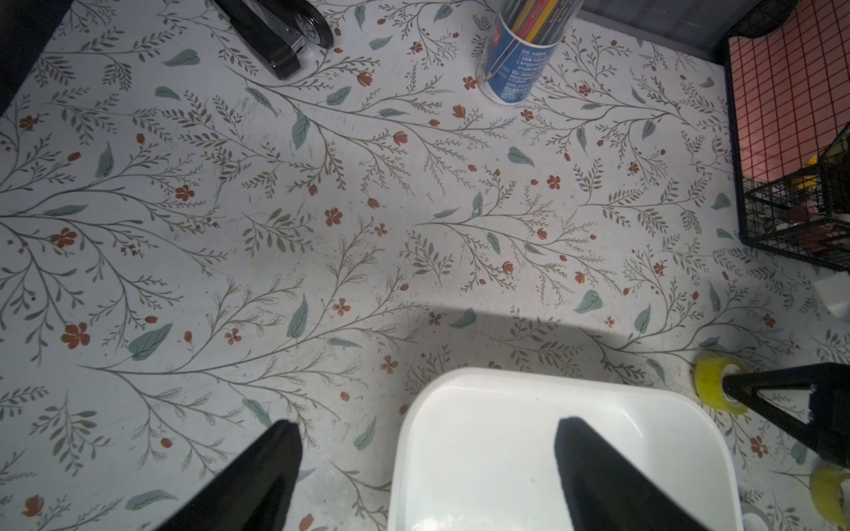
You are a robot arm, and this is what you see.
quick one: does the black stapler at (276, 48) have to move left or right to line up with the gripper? right
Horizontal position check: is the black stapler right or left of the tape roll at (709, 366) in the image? left
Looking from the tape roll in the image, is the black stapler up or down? up
